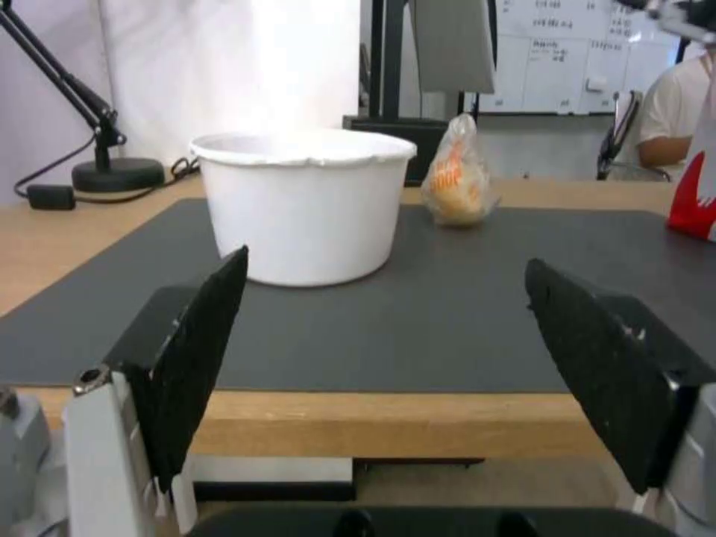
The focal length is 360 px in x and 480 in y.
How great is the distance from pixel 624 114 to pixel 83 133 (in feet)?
7.885

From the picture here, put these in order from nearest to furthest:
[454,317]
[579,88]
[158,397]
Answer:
[158,397]
[454,317]
[579,88]

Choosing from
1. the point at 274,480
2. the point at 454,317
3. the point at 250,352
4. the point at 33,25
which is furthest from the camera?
the point at 274,480

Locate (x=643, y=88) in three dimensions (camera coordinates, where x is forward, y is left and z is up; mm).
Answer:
(2751, -2197, 1029)

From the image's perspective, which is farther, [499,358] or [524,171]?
[524,171]

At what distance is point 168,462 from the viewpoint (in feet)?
0.270

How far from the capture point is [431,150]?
2.314ft

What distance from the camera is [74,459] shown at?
0.062m

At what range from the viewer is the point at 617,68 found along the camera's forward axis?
270.7 cm

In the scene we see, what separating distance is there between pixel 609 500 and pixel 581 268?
113.7cm

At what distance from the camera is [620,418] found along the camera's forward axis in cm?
8.8

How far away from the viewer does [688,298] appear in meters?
0.349

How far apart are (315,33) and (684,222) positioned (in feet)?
2.291

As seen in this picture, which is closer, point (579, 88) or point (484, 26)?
point (484, 26)

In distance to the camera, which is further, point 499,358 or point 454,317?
point 454,317

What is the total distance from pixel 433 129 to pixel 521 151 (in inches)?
104.77

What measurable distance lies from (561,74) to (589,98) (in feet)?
0.892

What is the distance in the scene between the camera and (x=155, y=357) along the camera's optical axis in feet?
0.258

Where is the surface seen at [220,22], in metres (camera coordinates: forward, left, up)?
(0.765, 0.290, 0.390)

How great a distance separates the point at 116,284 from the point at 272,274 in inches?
5.69

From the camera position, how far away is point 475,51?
5.597 feet

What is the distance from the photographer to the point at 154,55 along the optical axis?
30.59 inches

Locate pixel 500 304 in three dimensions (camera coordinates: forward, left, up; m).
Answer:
(0.331, -0.132, -0.025)
